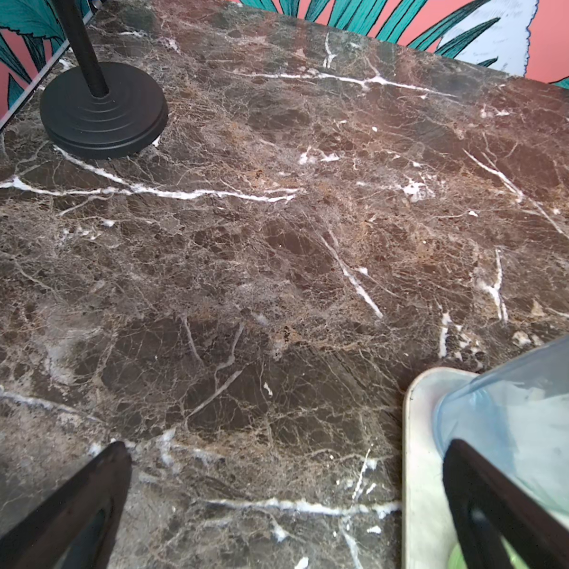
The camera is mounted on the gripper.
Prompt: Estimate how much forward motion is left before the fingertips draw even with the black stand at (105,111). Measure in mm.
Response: 271 millimeters

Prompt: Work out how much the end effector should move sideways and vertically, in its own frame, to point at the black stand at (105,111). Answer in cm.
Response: left by 16.2 centimeters; up by 8.1 centimeters

